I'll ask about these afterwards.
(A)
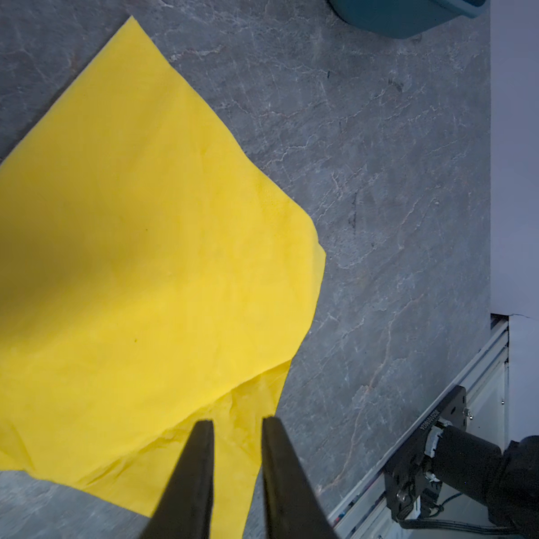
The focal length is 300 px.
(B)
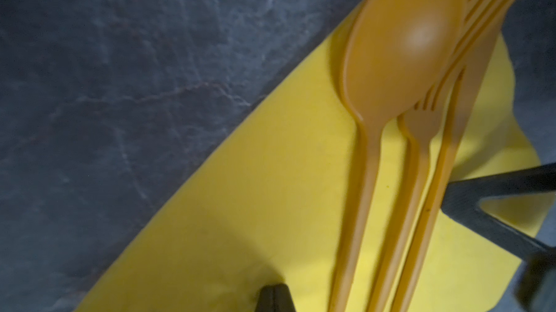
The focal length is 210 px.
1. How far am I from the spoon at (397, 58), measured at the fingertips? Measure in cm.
~10.3cm
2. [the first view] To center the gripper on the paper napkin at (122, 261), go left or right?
left
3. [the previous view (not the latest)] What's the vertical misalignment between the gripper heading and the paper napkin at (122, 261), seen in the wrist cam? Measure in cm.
up: 1.9cm
